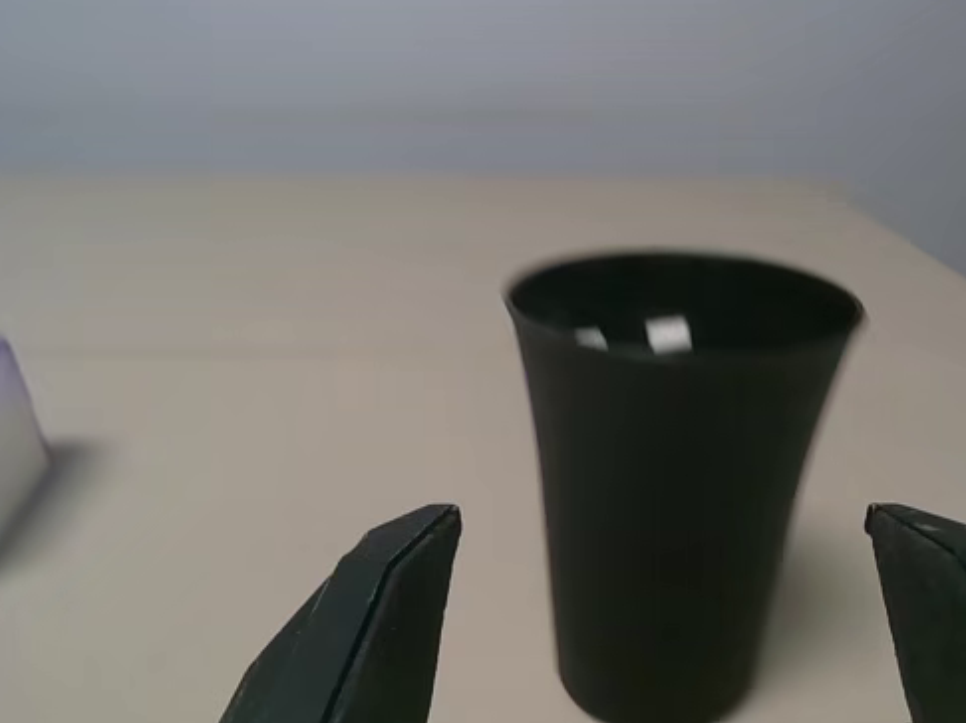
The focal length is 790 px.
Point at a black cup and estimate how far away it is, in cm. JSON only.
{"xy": [676, 485], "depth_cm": 17.5}
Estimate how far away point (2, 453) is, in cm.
29.6
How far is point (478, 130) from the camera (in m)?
1.04
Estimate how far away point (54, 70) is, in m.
0.99
